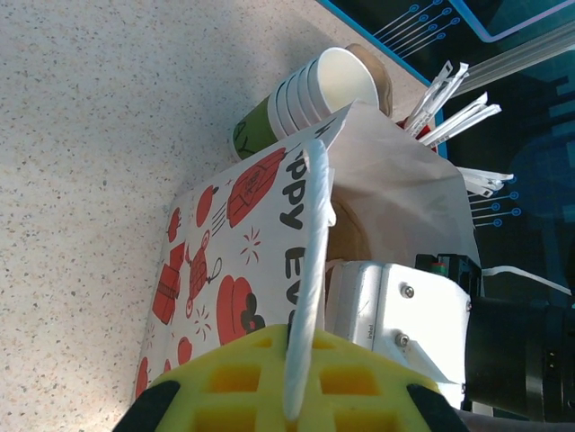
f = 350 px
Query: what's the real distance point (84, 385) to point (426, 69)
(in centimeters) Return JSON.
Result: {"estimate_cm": 91.3}
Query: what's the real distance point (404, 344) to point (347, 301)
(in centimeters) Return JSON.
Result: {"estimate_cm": 2.9}
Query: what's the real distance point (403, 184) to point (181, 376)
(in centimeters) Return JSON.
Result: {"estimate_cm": 22.5}
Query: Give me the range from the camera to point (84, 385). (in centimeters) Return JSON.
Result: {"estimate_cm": 29.8}
